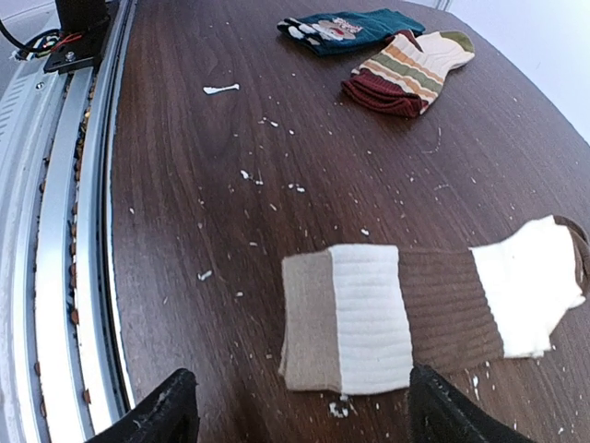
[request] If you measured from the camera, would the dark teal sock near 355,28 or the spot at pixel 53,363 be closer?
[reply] Should be the spot at pixel 53,363.
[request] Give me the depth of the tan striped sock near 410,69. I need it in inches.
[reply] That's 12.6 inches.
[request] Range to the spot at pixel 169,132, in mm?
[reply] Looks like 216 millimetres.
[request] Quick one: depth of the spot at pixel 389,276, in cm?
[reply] The spot at pixel 389,276 sits about 17.8 centimetres away.
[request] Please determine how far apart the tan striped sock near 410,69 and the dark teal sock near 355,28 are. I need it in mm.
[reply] approx 98 millimetres
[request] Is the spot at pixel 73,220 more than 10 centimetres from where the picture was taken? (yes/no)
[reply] Yes
